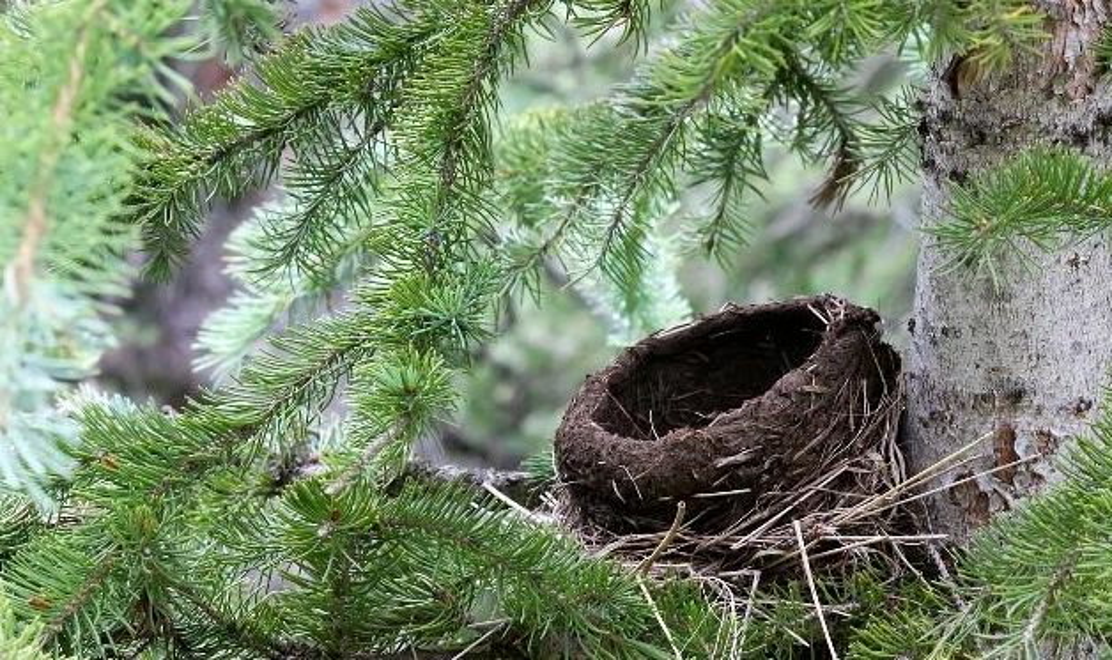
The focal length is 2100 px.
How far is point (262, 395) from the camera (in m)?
0.64
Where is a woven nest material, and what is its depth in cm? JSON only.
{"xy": [741, 437], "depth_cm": 74.2}
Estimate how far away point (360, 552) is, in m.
0.61
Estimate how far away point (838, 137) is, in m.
0.82
